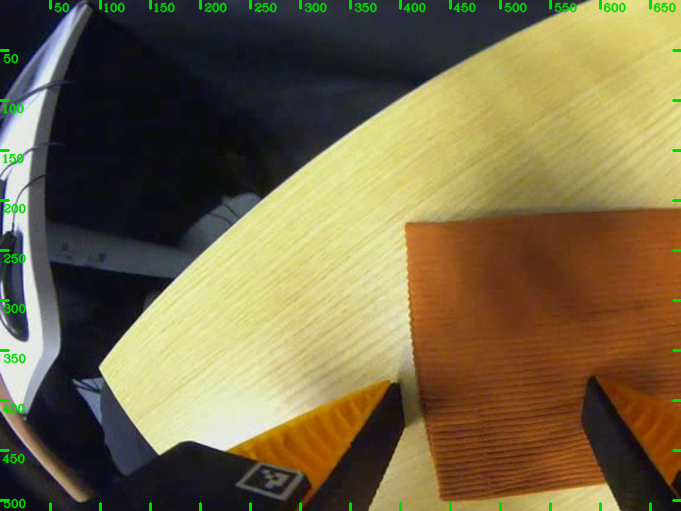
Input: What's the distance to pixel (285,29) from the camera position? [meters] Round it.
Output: Roughly 0.53 meters.
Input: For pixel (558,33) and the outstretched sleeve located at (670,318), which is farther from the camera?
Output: Pixel (558,33).
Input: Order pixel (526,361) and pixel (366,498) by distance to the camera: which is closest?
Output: Pixel (366,498).
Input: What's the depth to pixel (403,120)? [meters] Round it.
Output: Roughly 0.16 meters.
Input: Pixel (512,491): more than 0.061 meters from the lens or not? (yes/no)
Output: Yes.
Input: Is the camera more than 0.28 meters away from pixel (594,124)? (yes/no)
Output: No.
